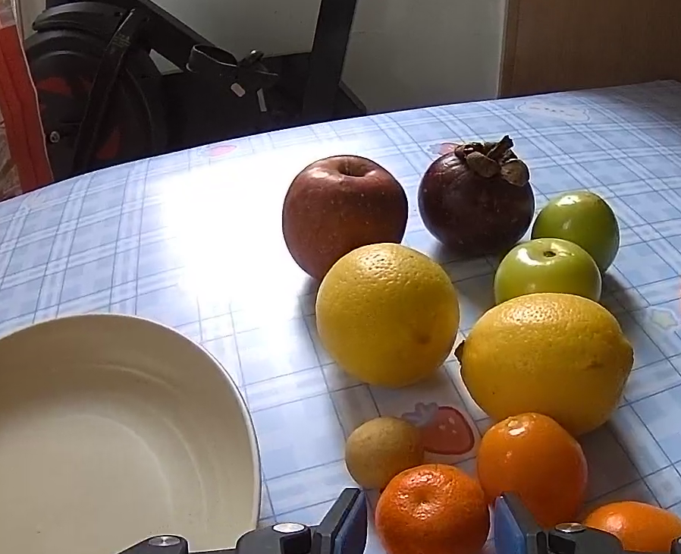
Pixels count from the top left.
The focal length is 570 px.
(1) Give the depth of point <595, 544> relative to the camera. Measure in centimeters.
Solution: The camera is 8.5cm from point <595, 544>.
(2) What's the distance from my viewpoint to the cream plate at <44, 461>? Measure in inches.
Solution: The depth is 8.4in.
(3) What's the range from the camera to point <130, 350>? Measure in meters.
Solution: About 0.240m.
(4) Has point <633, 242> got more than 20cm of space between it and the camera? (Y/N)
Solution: Y.
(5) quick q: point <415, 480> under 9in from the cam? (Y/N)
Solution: Y.
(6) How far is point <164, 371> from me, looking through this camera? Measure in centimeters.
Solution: I'd say 23.2cm.
